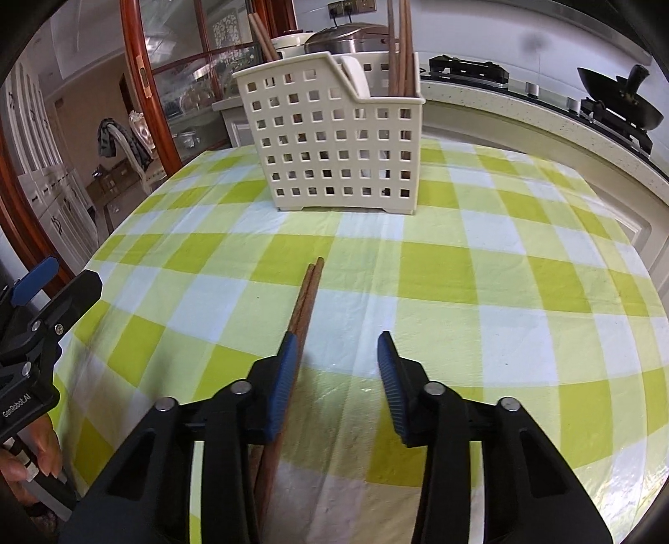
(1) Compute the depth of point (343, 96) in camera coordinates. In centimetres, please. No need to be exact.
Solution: 16 cm.
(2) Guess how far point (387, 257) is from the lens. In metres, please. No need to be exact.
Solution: 0.19 m.
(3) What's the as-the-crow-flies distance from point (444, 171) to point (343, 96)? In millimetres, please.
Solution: I get 183 mm.
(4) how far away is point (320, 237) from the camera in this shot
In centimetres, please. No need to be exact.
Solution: 22 cm, roughly.
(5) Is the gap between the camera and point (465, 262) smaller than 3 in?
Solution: Nope
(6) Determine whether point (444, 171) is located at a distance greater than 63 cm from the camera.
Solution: Nope
